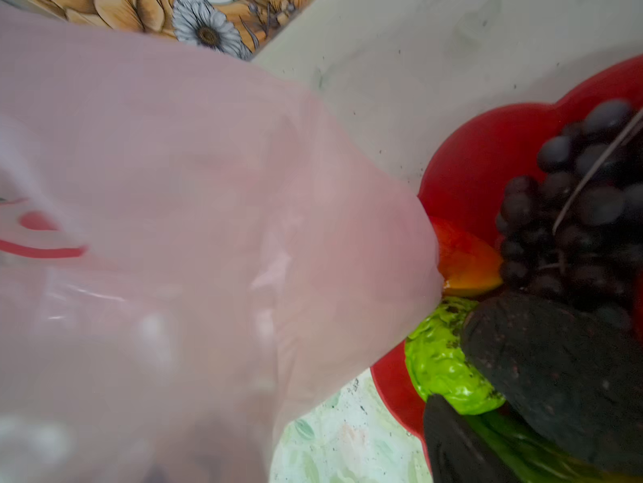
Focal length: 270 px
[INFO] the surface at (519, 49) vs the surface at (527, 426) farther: the surface at (519, 49)
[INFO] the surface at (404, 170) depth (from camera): 270 mm
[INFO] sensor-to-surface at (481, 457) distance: 60 mm
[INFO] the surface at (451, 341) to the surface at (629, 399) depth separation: 60 mm
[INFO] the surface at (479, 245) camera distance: 179 mm
